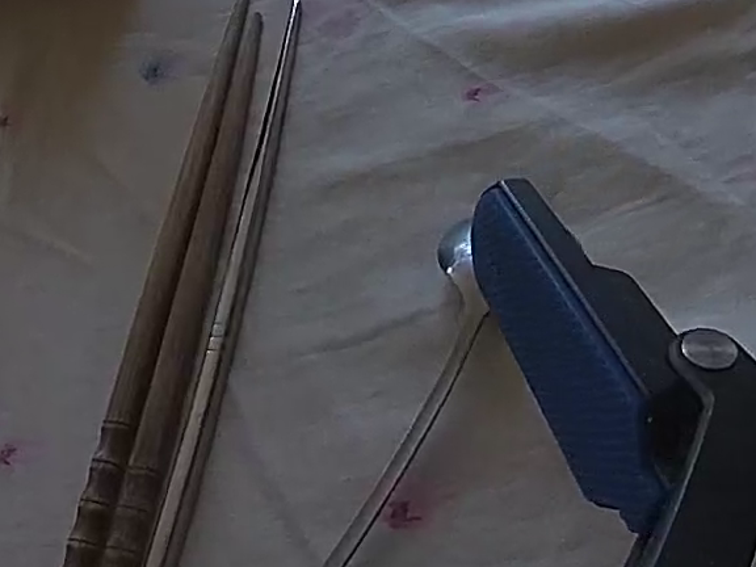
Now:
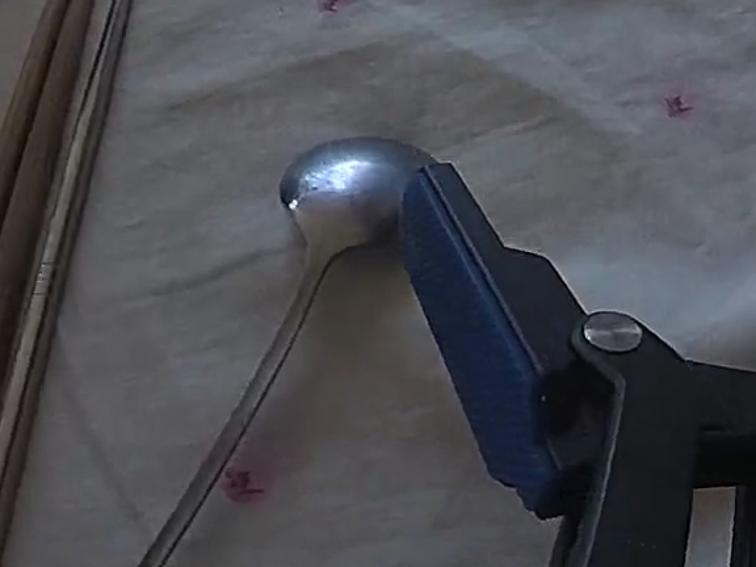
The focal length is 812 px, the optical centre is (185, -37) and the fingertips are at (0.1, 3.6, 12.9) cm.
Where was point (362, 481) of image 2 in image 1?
[509, 506]
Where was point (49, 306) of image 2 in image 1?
[222, 362]
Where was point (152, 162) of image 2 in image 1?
[316, 234]
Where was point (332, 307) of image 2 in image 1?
[485, 358]
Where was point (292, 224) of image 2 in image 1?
[448, 287]
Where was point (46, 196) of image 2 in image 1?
[216, 264]
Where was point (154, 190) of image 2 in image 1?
[318, 260]
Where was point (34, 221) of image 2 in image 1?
[205, 286]
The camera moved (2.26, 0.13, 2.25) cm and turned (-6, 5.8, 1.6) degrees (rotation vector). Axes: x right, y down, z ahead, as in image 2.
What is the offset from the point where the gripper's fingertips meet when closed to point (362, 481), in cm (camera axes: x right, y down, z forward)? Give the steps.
In image 1: (509, 506)
Lens distortion: too large to triangulate
Estimated depth ≈ 11.9 cm
Right of the camera ≈ 3.1 cm
Down from the camera ≈ 9.1 cm
From the fingertips = (right, down, depth) - fingertips = (3.1, 9.1, 11.9) - (0.1, 3.6, 12.9) = (3.0, 5.5, -1.0) cm
Between the fingers? no
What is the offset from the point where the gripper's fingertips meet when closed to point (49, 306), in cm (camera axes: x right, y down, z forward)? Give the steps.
In image 1: (222, 362)
Lens distortion: too large to triangulate
Estimated depth ≈ 16.4 cm
Right of the camera ≈ -3.0 cm
Down from the camera ≈ 7.5 cm
From the fingertips = (right, down, depth) - fingertips = (-3.0, 7.5, 16.4) - (0.1, 3.6, 12.9) = (-3.1, 3.9, 3.5) cm
Between the fingers? no
